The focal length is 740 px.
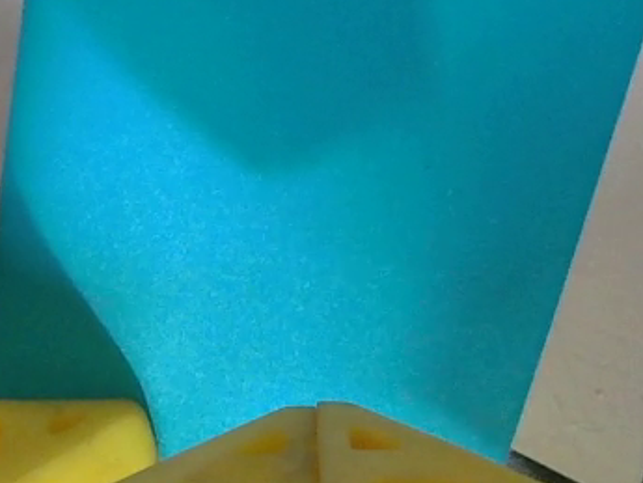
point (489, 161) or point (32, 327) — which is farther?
point (32, 327)

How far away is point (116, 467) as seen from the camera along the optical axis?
11.6 cm

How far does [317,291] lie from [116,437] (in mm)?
39

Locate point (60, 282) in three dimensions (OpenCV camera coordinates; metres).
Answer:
(-0.042, 0.007, 0.119)

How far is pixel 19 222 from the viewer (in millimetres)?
122

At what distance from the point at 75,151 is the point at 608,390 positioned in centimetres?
8.5

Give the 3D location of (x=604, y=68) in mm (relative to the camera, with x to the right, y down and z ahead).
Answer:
(32, -20, 84)

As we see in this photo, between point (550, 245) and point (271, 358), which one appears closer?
point (550, 245)

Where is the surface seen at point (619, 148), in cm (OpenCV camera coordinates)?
(3.4, -1.1, 8.5)

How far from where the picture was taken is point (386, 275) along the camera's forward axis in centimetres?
10.5

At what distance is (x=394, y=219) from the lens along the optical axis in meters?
0.10

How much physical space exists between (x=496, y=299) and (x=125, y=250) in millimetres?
59

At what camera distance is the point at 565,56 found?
8.5cm

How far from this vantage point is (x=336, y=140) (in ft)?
0.34

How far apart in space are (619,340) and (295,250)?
45mm

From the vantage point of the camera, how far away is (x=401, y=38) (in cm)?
9.6

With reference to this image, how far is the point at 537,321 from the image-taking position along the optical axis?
0.311 ft

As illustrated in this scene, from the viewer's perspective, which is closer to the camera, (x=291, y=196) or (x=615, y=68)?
(x=615, y=68)

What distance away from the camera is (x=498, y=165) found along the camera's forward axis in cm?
9.3

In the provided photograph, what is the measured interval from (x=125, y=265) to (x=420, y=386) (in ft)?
0.16
